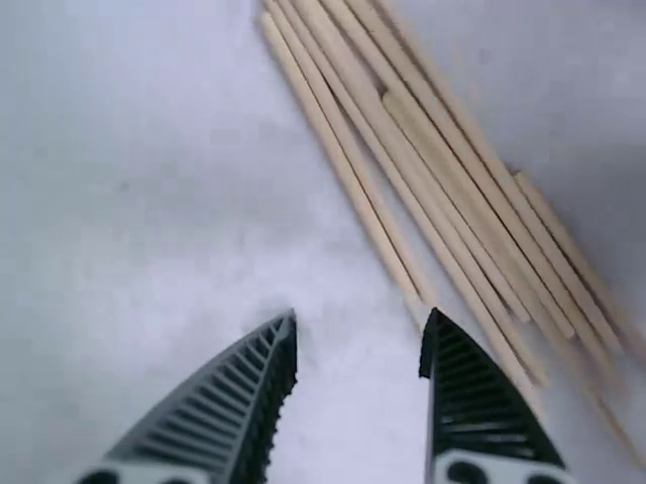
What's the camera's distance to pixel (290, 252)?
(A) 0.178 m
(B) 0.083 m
(A) 0.178 m
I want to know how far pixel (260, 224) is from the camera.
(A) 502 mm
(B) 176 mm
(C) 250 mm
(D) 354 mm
(B) 176 mm
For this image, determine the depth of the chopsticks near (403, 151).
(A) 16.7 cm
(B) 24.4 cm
(A) 16.7 cm
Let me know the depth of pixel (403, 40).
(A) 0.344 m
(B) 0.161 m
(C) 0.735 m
(B) 0.161 m
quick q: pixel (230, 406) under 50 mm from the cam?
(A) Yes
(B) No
(B) No
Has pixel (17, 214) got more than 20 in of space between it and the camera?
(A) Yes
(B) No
(B) No
